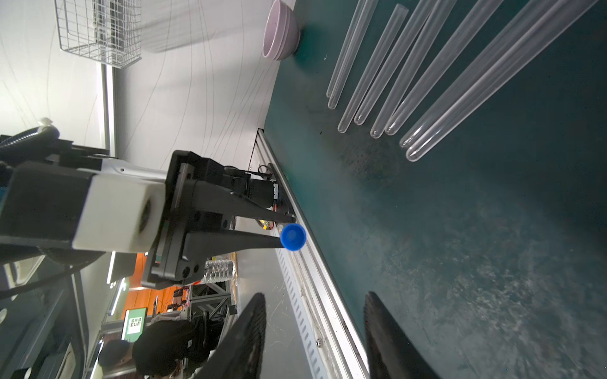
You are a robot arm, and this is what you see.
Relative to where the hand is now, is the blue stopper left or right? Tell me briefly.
left
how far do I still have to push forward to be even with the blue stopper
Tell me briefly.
7.5 centimeters from the fingertips.
